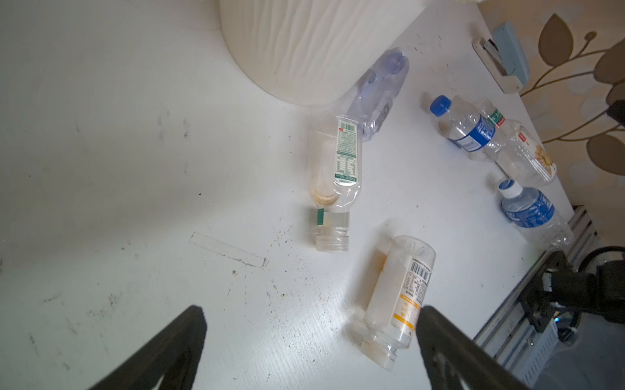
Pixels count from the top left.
How far to the side of the end effector does the white bottle near [395, 302] lie (cm)? Leave out the unit. Use signs: + is left.
-10
what is distance of the white bottle near [395, 302] to the camera
In cm, please. Leave out the unit.
25
distance left right from fingers to the green label near [346, 168] (cm)? Leave out the unit. Use signs: + is left.
-4
